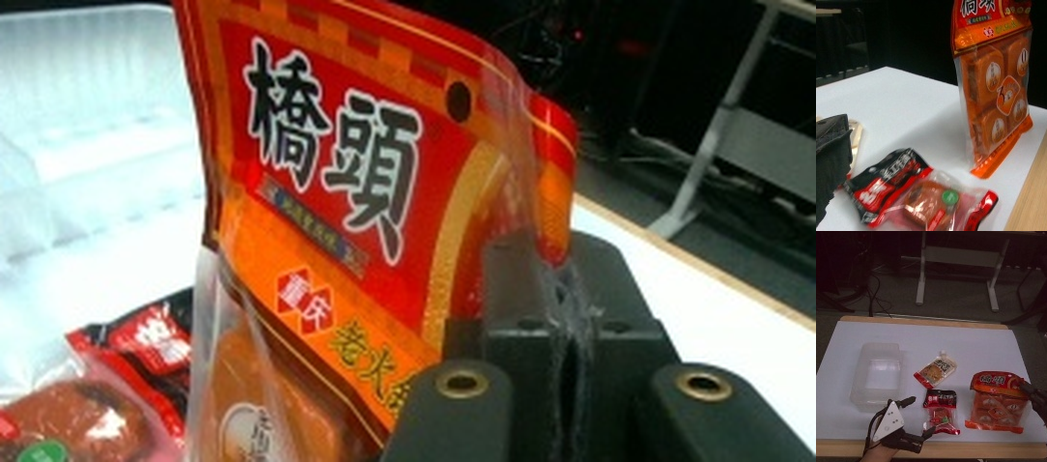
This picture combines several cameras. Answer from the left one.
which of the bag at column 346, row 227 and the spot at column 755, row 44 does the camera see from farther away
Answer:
spot at column 755, row 44
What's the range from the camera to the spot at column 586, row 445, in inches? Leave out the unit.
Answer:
3.0
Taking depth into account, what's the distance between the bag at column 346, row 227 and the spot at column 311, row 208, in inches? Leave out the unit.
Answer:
0.5
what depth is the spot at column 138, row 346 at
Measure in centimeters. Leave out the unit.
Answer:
35.1
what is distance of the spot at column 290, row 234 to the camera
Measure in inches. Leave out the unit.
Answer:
5.9
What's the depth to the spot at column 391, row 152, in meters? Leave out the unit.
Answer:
0.119
